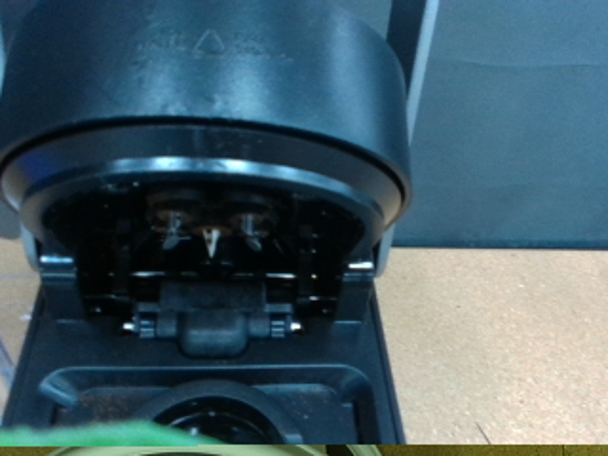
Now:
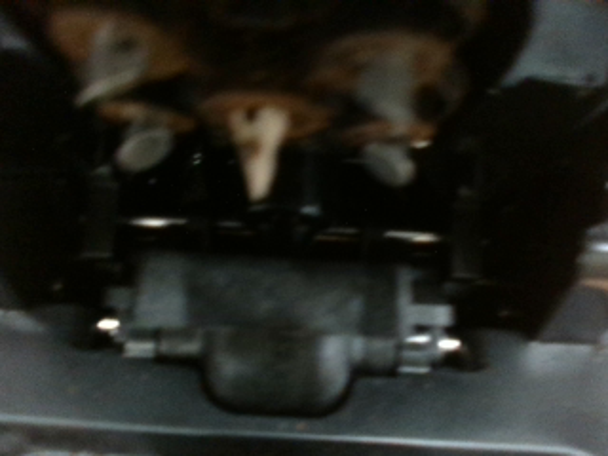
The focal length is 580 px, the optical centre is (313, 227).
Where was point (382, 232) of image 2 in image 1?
[265, 274]
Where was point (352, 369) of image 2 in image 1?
[248, 336]
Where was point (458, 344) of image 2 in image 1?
[300, 325]
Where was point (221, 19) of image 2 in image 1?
[202, 207]
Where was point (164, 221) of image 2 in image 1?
[151, 273]
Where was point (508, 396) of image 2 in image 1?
[320, 344]
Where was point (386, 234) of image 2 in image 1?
[267, 275]
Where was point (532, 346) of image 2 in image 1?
[334, 323]
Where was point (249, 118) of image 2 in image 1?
[208, 232]
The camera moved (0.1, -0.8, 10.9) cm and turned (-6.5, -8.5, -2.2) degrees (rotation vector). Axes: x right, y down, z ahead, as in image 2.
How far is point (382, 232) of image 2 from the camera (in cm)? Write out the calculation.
Same point in image 1: (265, 274)
Lens distortion: small
Corrected for the turn = (265, 274) rotated by (6.5, 8.5, 2.2) degrees = (351, 208)
Parallax in x = 351 − 382 = -31 px
Pixels from centre = 351 − 313 = 38 px
Depth = (focal length × move right − pixels from centre × move ahead) / parallax = (580 × 0.1 − 38 × 10.9) / (-31) = (58 − 414.2) / (-31) = -356.2 / (-31) = 11.5 cm
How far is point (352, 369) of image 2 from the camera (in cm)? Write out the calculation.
Same point in image 1: (248, 336)
Lens distortion: small
Corrected for the turn = (248, 336) rotated by (6.5, 8.5, 2.2) degrees = (332, 268)
Parallax in y = 268 − 369 = -101 px
Pixels from centre = 268 − 227 = 41 px
Depth = (focal length × move down − pixels from centre × move ahead) / parallax = (580 × (-0.8) − 41 × 10.9) / (-101) = (-464 − 446.9) / (-101) = -910.9 / (-101) = 9.0 cm
